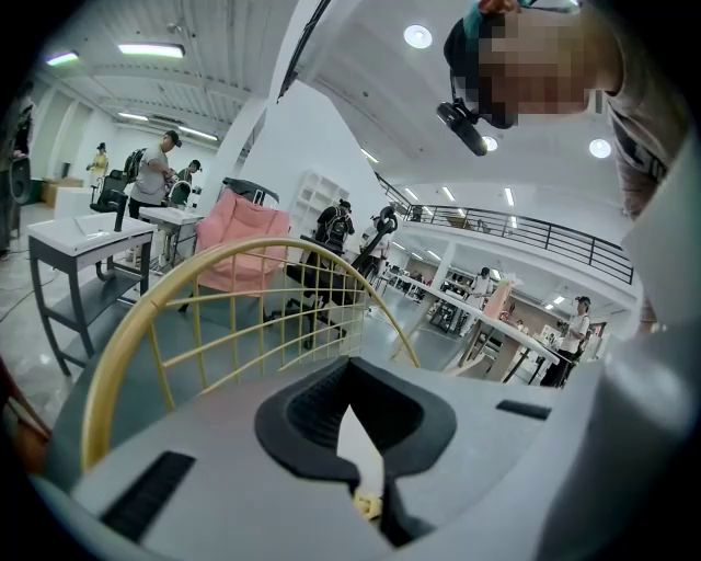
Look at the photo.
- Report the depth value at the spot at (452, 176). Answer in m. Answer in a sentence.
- I'd say 5.93 m.
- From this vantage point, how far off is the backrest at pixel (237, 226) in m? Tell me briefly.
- Estimated at 1.20 m.
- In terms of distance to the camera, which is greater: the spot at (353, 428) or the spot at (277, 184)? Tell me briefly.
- The spot at (277, 184), I'd say.
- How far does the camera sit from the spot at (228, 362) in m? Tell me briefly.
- Around 0.72 m.
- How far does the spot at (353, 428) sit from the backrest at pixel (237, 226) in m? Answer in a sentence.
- My estimate is 1.52 m.
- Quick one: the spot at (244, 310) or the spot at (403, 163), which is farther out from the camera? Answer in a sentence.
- The spot at (403, 163) is deeper.
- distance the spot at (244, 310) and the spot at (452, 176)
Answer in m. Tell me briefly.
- Straight line: 8.65 m.
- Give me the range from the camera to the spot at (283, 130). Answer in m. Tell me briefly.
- Roughly 2.38 m from the viewpoint.
